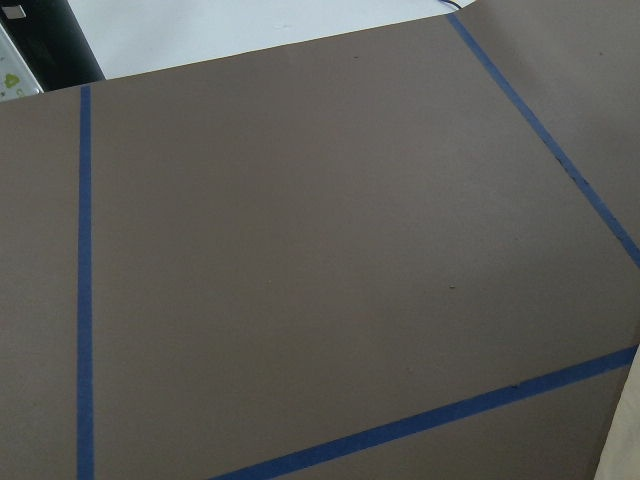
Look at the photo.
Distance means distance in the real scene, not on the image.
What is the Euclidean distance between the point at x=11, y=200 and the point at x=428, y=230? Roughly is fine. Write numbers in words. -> Thirty-five centimetres.
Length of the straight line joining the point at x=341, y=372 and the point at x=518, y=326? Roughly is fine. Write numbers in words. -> Thirteen centimetres.
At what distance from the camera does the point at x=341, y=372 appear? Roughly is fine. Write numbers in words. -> Thirty-one centimetres.
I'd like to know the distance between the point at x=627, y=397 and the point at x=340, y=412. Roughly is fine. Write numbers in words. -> Eighteen centimetres.
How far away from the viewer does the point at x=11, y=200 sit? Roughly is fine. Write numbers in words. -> Thirty-nine centimetres.
